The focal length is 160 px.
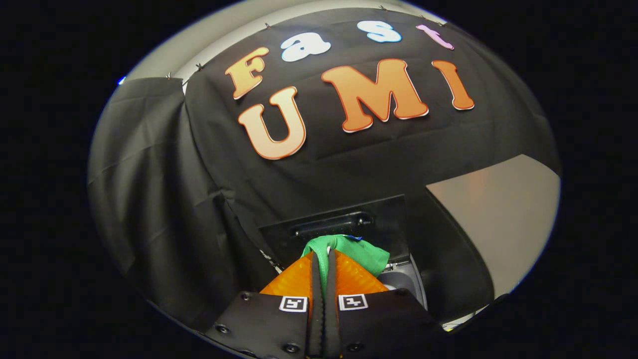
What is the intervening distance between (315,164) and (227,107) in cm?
58.4

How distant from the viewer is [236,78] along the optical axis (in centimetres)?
55.2

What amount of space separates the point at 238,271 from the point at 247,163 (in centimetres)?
64.7

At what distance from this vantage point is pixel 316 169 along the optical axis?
25.97 inches

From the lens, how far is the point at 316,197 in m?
0.710

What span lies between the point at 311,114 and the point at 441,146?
0.558 meters

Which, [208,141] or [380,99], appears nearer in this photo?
[380,99]

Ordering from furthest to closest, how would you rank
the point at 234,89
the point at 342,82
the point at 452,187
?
the point at 234,89 → the point at 342,82 → the point at 452,187

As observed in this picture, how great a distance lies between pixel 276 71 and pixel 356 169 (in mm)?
624

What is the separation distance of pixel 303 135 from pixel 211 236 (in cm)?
68.5

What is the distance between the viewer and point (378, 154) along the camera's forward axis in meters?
0.591

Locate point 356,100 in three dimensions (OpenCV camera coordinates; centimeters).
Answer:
(12.4, -35.3, 51.9)

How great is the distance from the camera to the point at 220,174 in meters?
0.690

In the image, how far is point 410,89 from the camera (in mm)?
457

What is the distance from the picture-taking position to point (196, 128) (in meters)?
0.612

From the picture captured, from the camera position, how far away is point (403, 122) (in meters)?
0.523

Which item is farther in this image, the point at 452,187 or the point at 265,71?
the point at 265,71

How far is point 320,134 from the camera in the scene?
600 millimetres

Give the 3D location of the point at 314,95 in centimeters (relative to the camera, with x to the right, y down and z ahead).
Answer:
(-3.5, -39.0, 54.3)

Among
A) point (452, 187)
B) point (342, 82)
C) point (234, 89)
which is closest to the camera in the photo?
point (452, 187)

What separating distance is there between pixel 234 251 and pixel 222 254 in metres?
0.076

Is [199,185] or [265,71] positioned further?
[199,185]

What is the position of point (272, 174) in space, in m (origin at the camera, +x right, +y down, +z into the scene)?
(-0.236, -0.044, 0.715)
